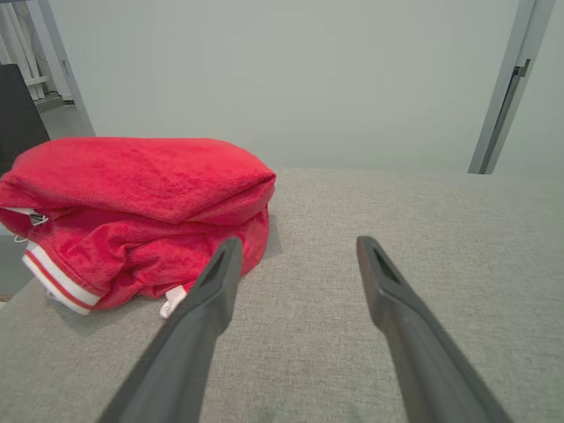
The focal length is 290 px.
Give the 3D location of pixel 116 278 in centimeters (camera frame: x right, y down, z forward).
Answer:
(-12.2, 5.0, 21.8)

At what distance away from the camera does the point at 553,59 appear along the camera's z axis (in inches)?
20.87

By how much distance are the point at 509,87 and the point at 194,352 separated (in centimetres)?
78.8

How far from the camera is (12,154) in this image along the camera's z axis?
136.9cm

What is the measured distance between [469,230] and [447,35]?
1.585ft

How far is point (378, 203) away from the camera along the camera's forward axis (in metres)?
0.33

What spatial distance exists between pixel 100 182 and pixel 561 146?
0.89m

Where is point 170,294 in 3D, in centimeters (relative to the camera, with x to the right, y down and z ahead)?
(-8.3, 6.2, 21.9)

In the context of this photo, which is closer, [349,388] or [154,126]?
[349,388]

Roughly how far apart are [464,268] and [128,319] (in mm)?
272

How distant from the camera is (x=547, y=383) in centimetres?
14.7

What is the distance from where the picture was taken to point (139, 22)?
635 millimetres

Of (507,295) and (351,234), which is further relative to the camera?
(351,234)

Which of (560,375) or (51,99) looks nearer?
(560,375)

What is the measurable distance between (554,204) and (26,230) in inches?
20.72

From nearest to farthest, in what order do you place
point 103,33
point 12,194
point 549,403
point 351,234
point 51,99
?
point 549,403, point 12,194, point 351,234, point 103,33, point 51,99

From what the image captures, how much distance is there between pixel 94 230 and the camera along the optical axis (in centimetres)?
20.7

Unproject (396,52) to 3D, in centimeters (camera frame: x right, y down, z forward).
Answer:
(23.5, -32.8, 57.8)

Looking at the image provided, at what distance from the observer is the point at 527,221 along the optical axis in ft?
0.91

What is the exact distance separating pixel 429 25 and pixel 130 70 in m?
0.66

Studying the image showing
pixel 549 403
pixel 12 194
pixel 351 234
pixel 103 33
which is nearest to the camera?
pixel 549 403

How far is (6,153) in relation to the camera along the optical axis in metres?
1.35

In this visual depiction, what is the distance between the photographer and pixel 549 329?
173 millimetres
